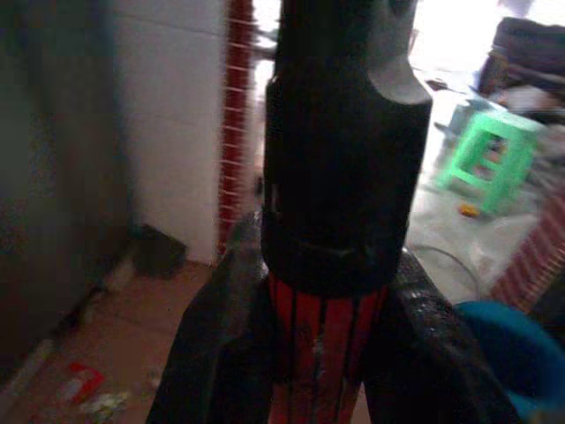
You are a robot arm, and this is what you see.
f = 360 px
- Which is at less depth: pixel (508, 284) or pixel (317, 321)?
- Pixel (317, 321).
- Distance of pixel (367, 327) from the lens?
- Approx. 0.065m.
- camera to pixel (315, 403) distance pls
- Approx. 0.075m.
